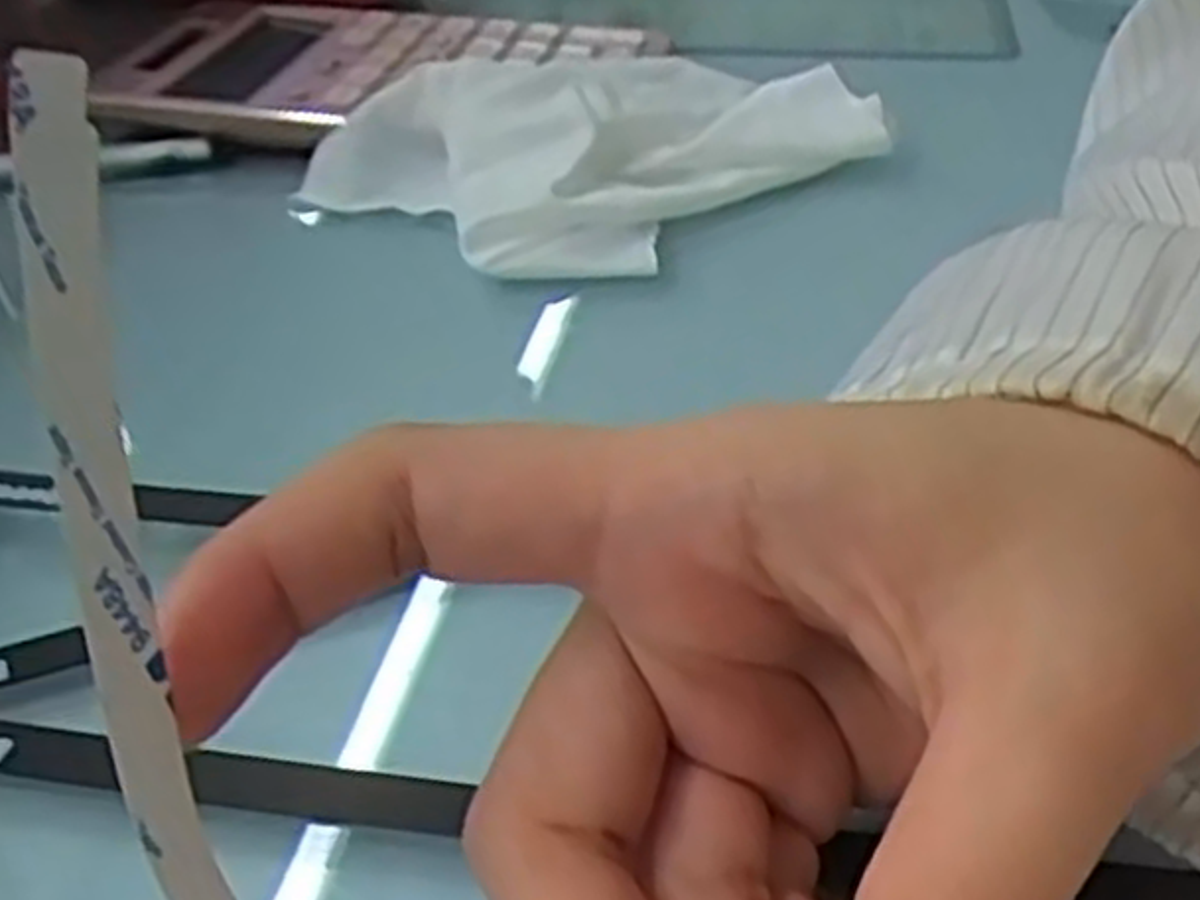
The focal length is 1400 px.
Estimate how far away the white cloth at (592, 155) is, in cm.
42.0
